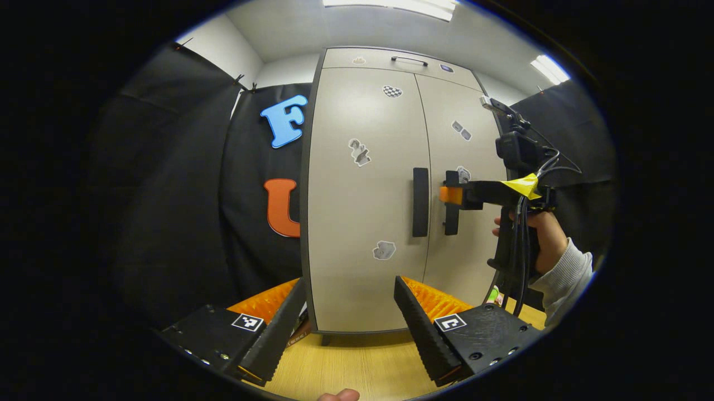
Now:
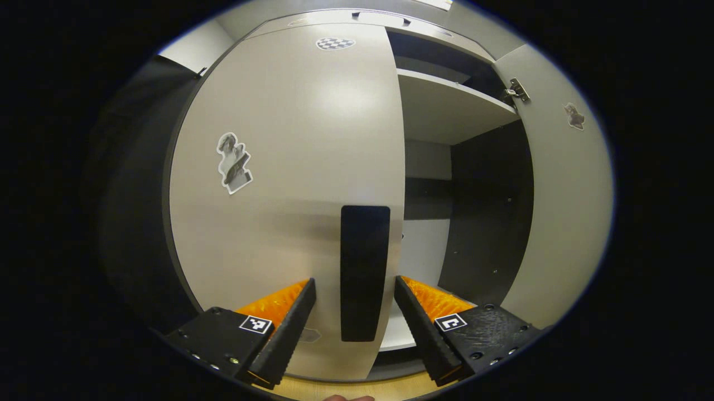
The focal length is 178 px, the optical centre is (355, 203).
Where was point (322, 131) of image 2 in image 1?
[399, 143]
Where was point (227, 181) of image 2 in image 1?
[357, 161]
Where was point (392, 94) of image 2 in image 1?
[424, 128]
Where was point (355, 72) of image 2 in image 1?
[407, 115]
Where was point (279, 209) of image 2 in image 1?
[385, 173]
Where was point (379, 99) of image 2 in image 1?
[419, 130]
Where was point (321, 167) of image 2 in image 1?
[400, 157]
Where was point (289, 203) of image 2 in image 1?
[389, 170]
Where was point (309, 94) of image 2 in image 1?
[391, 126]
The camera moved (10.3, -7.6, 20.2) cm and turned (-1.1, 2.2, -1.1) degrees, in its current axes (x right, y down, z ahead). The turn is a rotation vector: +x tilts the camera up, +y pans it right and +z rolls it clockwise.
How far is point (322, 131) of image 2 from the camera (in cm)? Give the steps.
In image 1: (399, 143)
Lens distortion: too large to triangulate
Depth by eye: about 12.8 cm
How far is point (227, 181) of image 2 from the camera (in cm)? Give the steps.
In image 1: (357, 161)
Lens distortion: too large to triangulate
Depth by eye: about 12.5 cm
